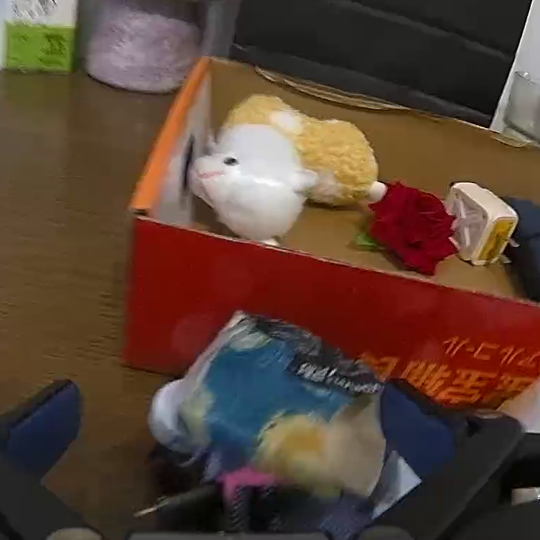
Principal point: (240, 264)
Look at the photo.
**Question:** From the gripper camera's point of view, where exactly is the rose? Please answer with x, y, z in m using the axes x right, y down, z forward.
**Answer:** 0.111, -0.016, 0.309

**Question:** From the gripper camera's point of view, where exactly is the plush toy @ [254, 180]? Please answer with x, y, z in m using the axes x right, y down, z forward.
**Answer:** 0.012, -0.036, 0.270

